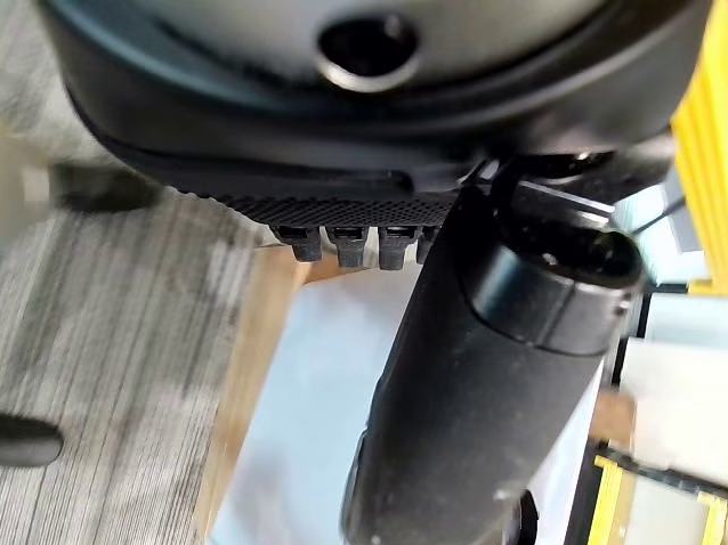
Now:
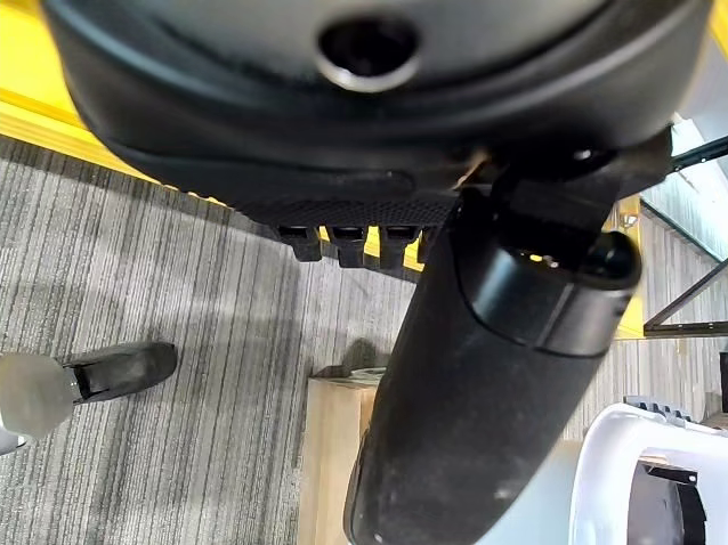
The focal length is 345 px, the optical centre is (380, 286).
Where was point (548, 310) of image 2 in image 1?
on the gripper
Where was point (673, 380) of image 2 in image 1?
hidden
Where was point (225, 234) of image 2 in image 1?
hidden
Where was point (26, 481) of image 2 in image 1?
out of view
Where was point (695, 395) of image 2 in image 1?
hidden
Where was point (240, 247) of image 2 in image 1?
hidden
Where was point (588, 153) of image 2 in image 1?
on the gripper
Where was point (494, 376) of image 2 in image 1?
on the gripper
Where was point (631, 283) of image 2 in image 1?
on the gripper
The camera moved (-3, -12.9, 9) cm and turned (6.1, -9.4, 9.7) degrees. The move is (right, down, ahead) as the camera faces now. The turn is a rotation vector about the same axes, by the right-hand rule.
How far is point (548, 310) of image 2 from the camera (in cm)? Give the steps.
In image 1: it moves with the camera, so can't triangulate
Estimated depth ≈ 6.6 cm
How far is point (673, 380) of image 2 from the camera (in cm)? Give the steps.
In image 1: hidden, so can't triangulate
Estimated depth ≈ 130.8 cm
